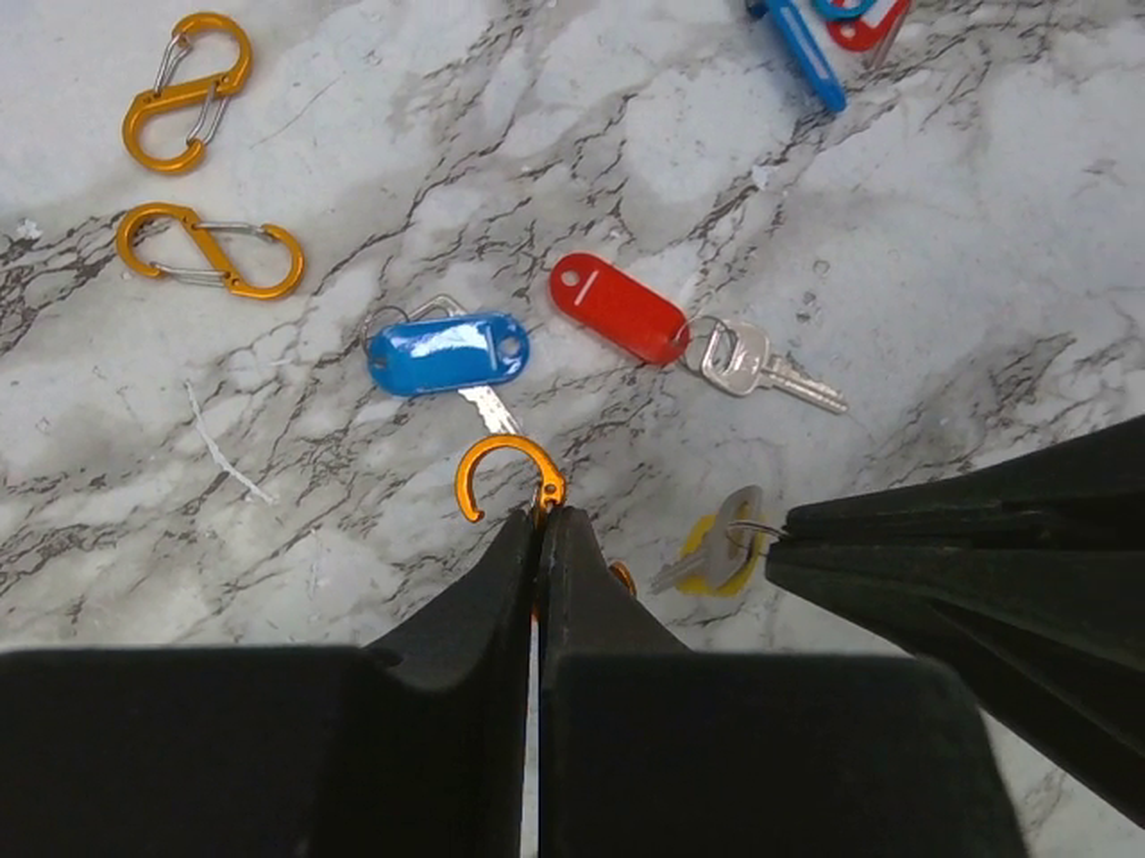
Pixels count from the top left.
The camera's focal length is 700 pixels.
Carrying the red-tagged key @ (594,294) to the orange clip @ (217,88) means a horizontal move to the left in the frame.
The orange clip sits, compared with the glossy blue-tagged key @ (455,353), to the left in the photo.
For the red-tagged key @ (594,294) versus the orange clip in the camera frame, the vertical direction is down.
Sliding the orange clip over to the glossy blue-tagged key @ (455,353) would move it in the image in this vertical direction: down.
